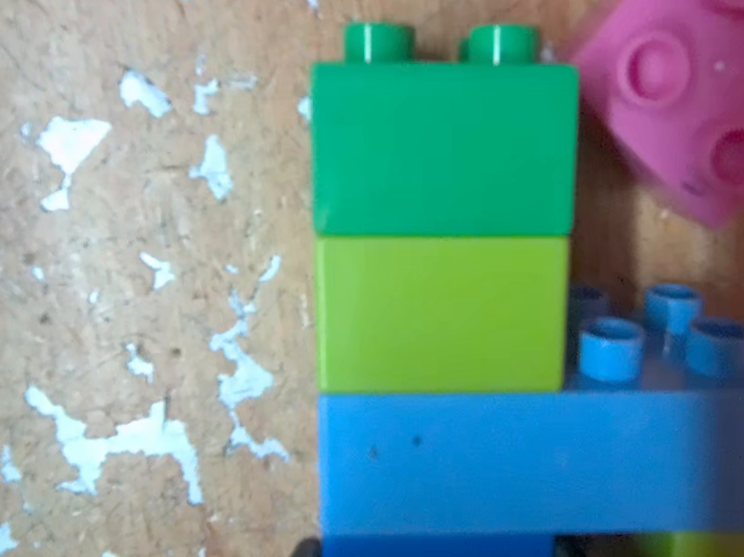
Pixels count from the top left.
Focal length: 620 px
Q: Sweeping your eyes left to right across the picture, which one do you see second, the lime plastic brick at <436, 313> or the pink square brick at <717, 58>?
A: The pink square brick
Q: Suppose you stand behind the camera facing the same way. Which shoulder, left or right, is the pink square brick at <717, 58> closer to?
A: Right
